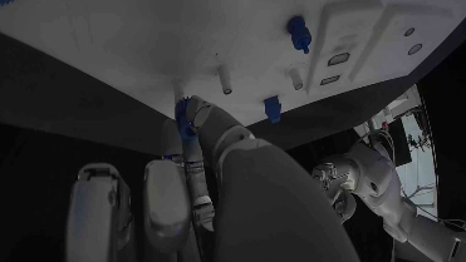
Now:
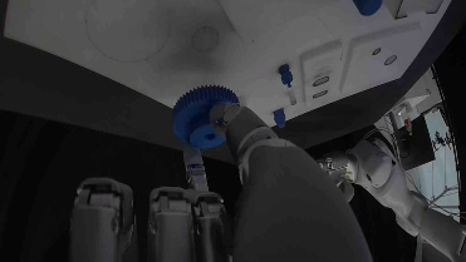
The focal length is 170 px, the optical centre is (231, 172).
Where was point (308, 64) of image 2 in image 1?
[334, 23]
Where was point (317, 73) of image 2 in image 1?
[339, 43]
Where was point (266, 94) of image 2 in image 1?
[263, 70]
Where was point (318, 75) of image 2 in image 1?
[339, 48]
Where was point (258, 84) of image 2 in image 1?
[253, 47]
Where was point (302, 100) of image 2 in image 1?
[305, 86]
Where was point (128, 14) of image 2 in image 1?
out of view
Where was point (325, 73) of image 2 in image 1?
[348, 47]
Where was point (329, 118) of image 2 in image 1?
[324, 115]
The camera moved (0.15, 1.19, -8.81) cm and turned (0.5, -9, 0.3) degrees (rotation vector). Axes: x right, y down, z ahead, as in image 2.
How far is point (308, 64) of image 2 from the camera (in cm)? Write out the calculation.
Same point in image 1: (334, 23)
Lens distortion: too large to triangulate
Depth ≈ 17.1 cm
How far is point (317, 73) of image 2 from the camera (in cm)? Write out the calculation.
Same point in image 1: (339, 43)
Lens distortion: too large to triangulate
Depth ≈ 18.9 cm
